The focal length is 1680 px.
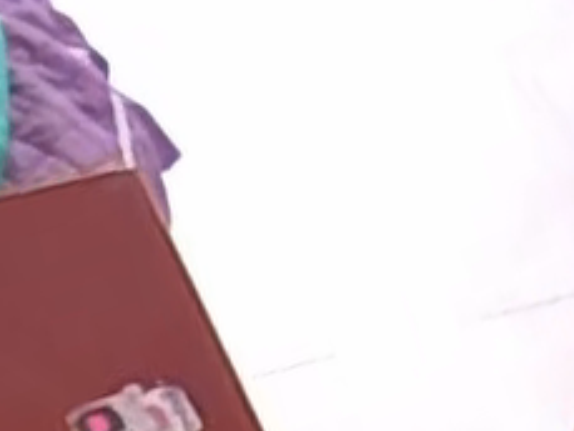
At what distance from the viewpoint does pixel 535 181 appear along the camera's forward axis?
2101 millimetres

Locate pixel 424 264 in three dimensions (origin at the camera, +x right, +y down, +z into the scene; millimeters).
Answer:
(168, 60, 2093)

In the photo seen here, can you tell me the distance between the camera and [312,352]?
1.840m

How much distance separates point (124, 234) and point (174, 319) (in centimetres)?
6.6

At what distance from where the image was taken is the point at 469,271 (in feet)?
6.684

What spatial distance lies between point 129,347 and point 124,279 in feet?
0.197

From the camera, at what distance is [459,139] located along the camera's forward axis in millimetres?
2210

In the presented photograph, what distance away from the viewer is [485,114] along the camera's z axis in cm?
223.0

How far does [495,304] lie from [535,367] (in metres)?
0.106

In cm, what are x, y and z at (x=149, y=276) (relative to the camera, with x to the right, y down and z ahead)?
(-6.9, 3.1, 83.8)

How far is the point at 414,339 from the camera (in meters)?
1.963

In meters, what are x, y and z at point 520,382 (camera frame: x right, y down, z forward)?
(0.256, 0.185, 1.890)

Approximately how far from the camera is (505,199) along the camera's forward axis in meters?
2.097

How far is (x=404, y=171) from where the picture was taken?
7.266 ft

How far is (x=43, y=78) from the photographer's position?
54.03 inches

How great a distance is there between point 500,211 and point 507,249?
60 mm

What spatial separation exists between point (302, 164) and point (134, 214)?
1.456 m

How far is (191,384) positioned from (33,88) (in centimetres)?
62.9
